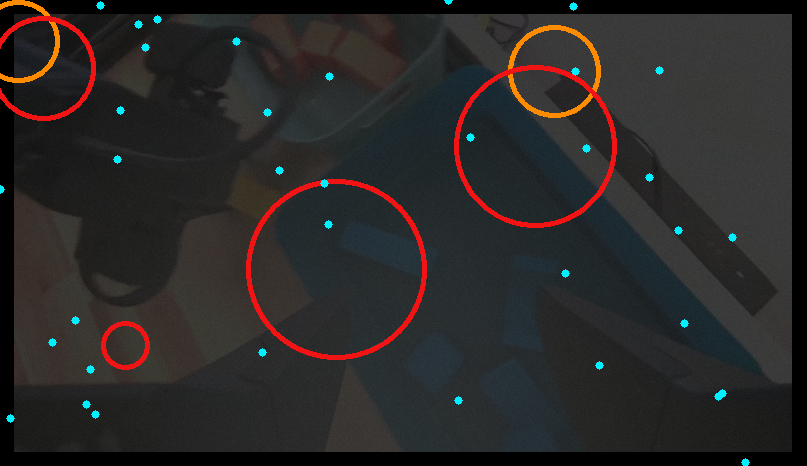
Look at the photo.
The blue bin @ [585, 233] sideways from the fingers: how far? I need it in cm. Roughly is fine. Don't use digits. Right: twelve centimetres.
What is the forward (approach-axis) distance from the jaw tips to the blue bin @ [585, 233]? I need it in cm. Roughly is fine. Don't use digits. Seventeen centimetres.
